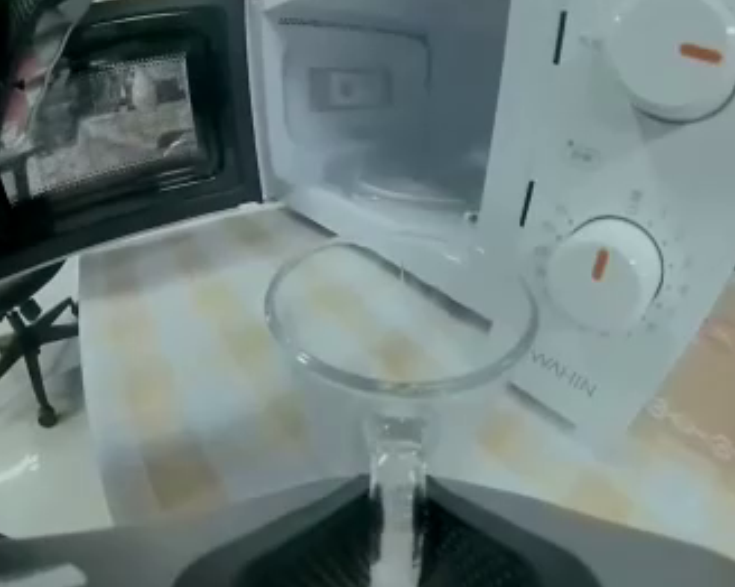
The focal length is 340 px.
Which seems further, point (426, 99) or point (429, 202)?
point (426, 99)

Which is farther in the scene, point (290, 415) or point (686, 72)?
point (290, 415)

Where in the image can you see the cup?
(366, 314)

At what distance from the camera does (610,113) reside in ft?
0.29

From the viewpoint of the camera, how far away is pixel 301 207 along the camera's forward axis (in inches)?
14.52

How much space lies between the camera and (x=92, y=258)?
331 millimetres

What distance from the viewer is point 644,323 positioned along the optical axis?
0.10 m

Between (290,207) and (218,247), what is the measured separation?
101mm

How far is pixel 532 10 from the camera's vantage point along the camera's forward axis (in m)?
0.12

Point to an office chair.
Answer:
[23,348]

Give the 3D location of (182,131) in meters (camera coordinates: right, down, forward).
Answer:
(-0.200, -0.174, 0.330)

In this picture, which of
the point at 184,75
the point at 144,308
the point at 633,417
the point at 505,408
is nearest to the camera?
the point at 633,417

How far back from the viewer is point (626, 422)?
123mm

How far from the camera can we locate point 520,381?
0.537 ft

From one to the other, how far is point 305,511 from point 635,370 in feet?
0.44

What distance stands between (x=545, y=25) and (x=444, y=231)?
0.16 m

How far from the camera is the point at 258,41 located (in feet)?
0.99

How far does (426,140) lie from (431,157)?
2.76 inches

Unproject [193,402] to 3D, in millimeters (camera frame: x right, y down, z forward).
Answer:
(-101, 61, 182)
